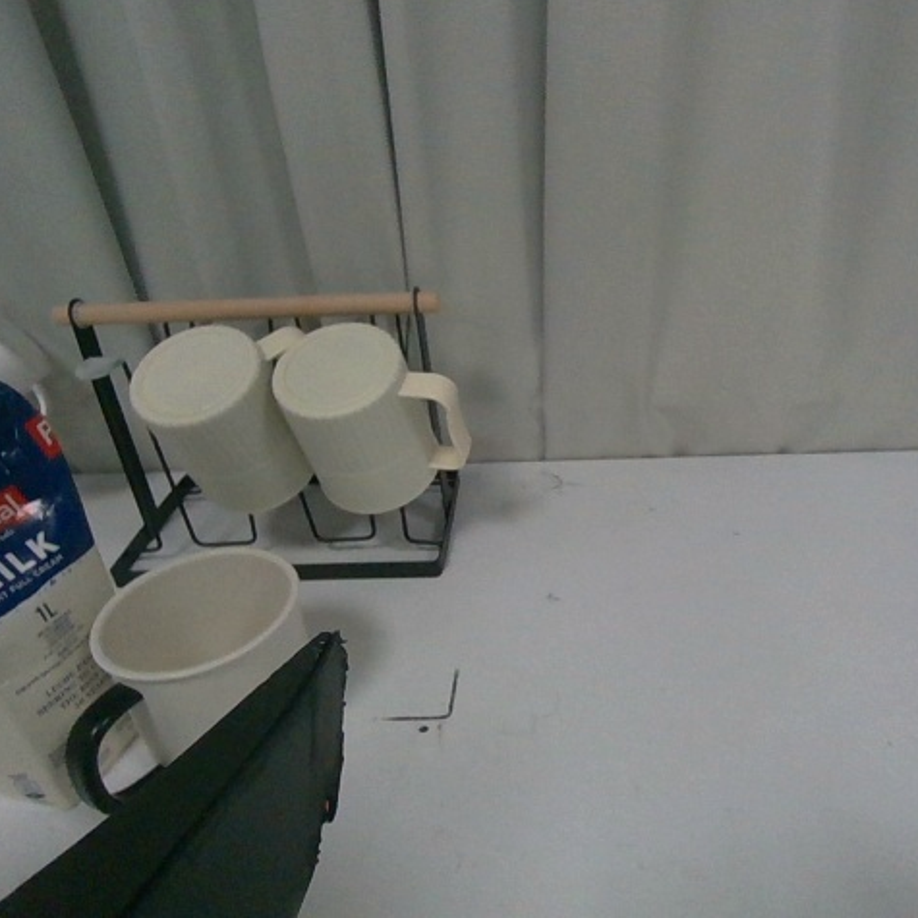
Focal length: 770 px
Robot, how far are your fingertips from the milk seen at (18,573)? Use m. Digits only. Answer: 0.327
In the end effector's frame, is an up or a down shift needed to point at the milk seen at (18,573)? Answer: down
